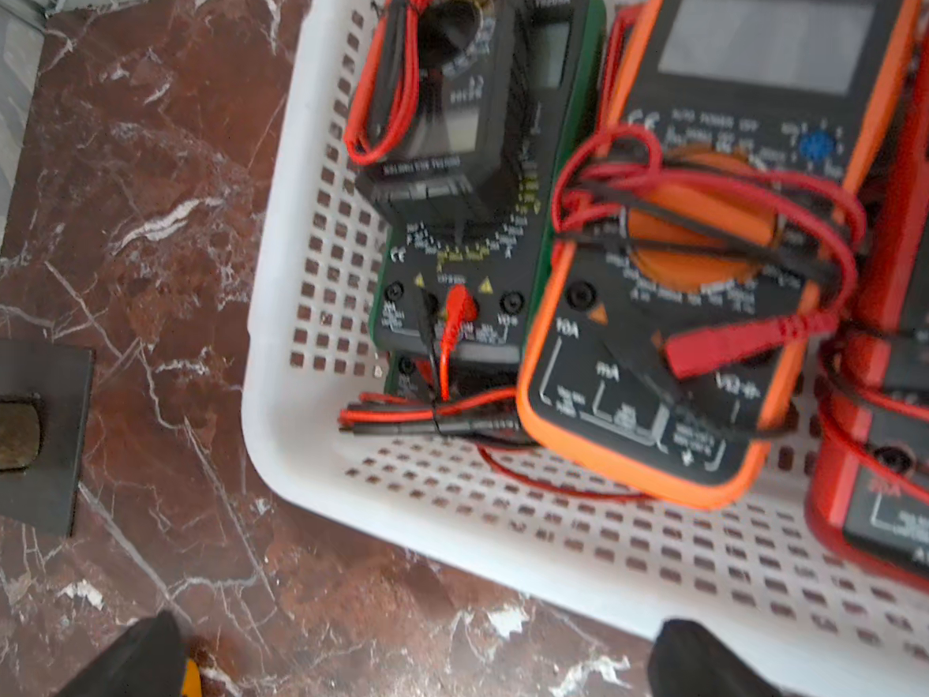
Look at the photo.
**How far does the hand have to reach forward to get level with the dark multimeter at (774,35)?**
approximately 13.4 centimetres

**how to center the jaws on the dark multimeter at (774,35)? left or right, up or down, how much**
right 11.7 centimetres and up 9.2 centimetres

